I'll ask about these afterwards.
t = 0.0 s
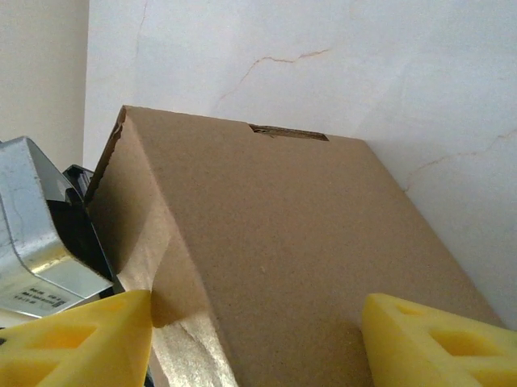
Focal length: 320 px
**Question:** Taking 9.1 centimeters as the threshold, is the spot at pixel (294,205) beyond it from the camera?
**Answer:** Yes.

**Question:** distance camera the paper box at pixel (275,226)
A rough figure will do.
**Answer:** The distance between the lens and the paper box at pixel (275,226) is 10 centimeters.

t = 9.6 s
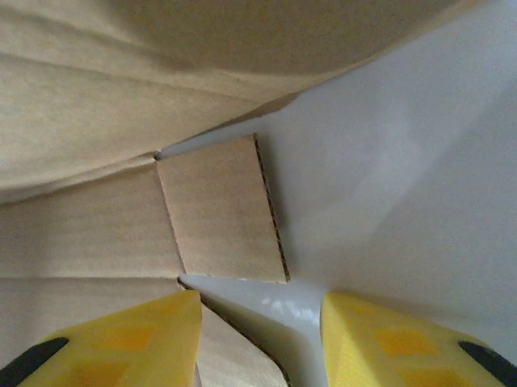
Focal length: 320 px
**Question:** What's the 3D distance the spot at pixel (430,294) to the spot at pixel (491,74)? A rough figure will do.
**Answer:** A straight line from the spot at pixel (430,294) to the spot at pixel (491,74) would be 5 centimeters long.

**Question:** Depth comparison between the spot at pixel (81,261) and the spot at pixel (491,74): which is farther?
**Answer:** Of the spot at pixel (81,261) and the spot at pixel (491,74), the one with the larger depth is the spot at pixel (81,261).

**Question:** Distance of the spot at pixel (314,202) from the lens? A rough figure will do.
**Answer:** From the lens, the spot at pixel (314,202) is about 9 centimeters away.

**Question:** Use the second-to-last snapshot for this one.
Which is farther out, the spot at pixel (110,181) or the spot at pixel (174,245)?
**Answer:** Measured from the camera, the farther of the spot at pixel (110,181) and the spot at pixel (174,245) is the spot at pixel (110,181).

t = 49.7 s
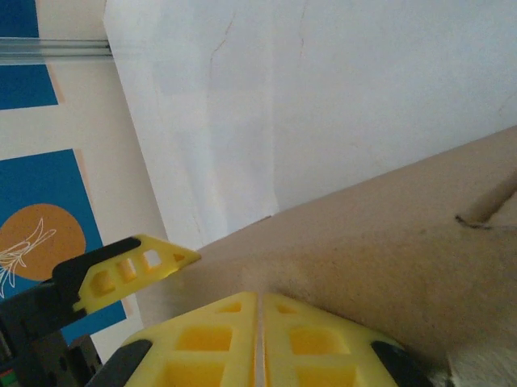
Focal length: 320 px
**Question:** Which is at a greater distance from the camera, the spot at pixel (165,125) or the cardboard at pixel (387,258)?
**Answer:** When the spot at pixel (165,125) and the cardboard at pixel (387,258) are compared by camera distance, the farther is the spot at pixel (165,125).

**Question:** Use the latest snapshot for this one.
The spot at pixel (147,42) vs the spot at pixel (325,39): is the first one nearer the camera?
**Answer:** No.

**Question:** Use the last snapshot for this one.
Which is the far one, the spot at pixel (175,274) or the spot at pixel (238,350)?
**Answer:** When the spot at pixel (175,274) and the spot at pixel (238,350) are compared by camera distance, the farther is the spot at pixel (175,274).

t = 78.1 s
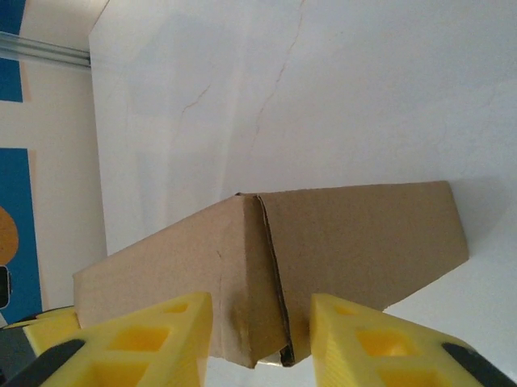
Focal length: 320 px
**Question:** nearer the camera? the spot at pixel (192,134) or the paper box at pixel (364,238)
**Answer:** Of the spot at pixel (192,134) and the paper box at pixel (364,238), the one in front from the camera's view is the paper box at pixel (364,238).

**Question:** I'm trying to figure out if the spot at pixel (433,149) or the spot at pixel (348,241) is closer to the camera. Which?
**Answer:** Comparing how far the spot at pixel (433,149) and the spot at pixel (348,241) are from the camera, the nearer is the spot at pixel (348,241).

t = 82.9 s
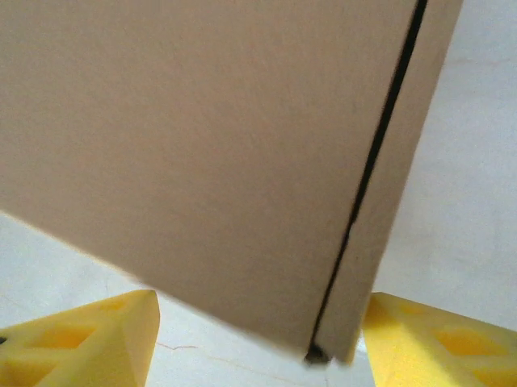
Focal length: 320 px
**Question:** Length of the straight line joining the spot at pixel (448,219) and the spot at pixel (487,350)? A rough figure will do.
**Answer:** In the real scene, the spot at pixel (448,219) and the spot at pixel (487,350) are separated by 9 centimeters, point to point.

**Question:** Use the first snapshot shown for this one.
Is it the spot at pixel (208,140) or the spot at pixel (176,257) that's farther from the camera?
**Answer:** In terms of distance to the camera, between the spot at pixel (208,140) and the spot at pixel (176,257) the larger belongs to the spot at pixel (208,140).

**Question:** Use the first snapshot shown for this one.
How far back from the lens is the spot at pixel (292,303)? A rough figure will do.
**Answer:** Along the camera's viewing axis, the spot at pixel (292,303) is 9 centimeters out.

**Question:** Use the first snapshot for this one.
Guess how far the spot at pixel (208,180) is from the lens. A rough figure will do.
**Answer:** The estimated depth of the spot at pixel (208,180) from the camera is 10 centimeters.

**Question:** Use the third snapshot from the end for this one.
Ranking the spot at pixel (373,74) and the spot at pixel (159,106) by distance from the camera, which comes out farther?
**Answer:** Seen from the camera, of the spot at pixel (373,74) and the spot at pixel (159,106) the further one is the spot at pixel (159,106).

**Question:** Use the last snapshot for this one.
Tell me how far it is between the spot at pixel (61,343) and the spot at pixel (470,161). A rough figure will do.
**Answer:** The spot at pixel (61,343) and the spot at pixel (470,161) sit about 16 centimeters from each other.

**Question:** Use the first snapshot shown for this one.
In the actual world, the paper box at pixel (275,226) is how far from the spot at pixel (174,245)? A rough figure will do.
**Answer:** The spot at pixel (174,245) lies at a distance from the paper box at pixel (275,226) of about 3 centimeters.

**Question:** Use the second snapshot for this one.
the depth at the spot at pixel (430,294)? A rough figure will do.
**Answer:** From where the picture was taken, the spot at pixel (430,294) is about 8 centimeters away.

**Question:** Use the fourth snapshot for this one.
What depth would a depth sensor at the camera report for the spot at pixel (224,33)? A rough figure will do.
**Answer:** The camera depth at the spot at pixel (224,33) is 36 centimeters.

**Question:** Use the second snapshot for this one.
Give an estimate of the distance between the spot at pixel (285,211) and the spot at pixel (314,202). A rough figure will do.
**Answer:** The distance from the spot at pixel (285,211) to the spot at pixel (314,202) is 1 centimeter.

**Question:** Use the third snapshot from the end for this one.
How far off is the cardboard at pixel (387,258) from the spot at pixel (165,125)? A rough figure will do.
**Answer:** The cardboard at pixel (387,258) lies at a distance from the spot at pixel (165,125) of about 56 centimeters.

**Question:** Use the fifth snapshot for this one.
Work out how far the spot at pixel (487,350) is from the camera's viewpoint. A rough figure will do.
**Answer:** The spot at pixel (487,350) appears at a camera distance of 6 centimeters.

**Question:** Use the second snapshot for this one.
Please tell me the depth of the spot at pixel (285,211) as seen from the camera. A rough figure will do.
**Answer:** The distance between the lens and the spot at pixel (285,211) is 9 centimeters.

